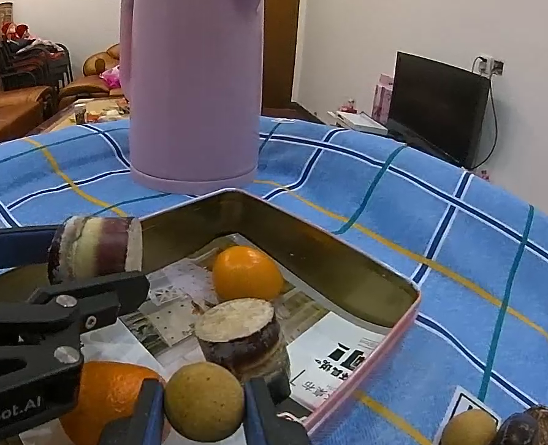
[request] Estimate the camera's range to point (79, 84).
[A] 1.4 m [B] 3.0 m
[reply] [B]
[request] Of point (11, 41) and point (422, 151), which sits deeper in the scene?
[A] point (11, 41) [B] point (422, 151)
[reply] [A]
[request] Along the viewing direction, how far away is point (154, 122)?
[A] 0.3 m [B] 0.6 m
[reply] [A]
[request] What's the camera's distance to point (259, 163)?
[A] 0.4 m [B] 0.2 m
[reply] [A]
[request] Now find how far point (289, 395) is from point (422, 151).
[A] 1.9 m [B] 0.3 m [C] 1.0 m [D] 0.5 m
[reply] [A]
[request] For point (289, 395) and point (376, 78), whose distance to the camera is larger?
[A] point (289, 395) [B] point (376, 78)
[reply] [B]
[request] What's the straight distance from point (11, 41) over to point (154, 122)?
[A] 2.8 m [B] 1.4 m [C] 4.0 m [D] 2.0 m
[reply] [C]
